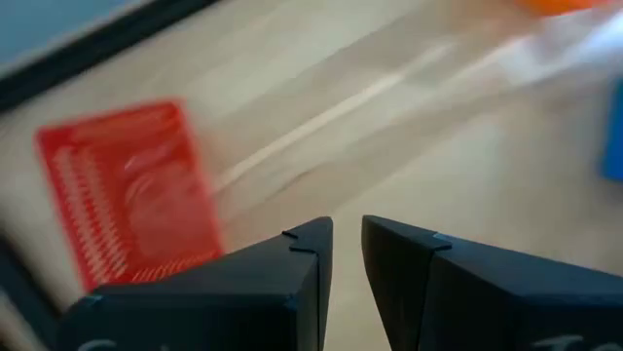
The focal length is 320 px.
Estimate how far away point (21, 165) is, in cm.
28.1
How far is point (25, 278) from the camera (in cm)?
27.7
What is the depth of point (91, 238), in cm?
29.0
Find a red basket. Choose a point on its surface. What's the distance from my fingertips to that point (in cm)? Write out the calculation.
Where the fingertips would meet: pixel (343, 235), depth: about 11.0 cm
Red basket: pixel (131, 195), depth: about 29.6 cm
Forward = object depth - fingertip depth = 29.6 - 11.0 = 18.6 cm
Right of the fingertips: about -18.2 cm
Down from the fingertips: about -0.5 cm
Total distance = sqrt(forward^2 + right^2 + down^2) = sqrt(18.6^2 + (-18.2)^2 + (-0.5)^2) = 26.0 cm
